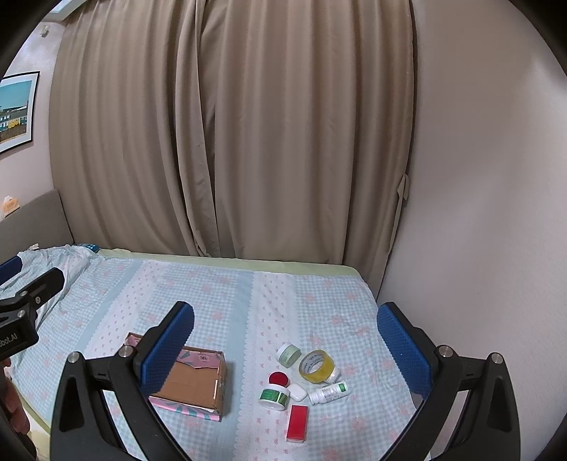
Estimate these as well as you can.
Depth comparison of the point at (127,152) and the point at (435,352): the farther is the point at (127,152).
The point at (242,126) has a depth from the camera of 75cm.
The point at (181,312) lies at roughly 9cm from the camera.
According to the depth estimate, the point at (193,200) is 91cm from the camera.
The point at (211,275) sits 87cm from the camera.
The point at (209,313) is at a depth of 69cm.
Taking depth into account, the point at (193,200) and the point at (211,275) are 34cm apart.
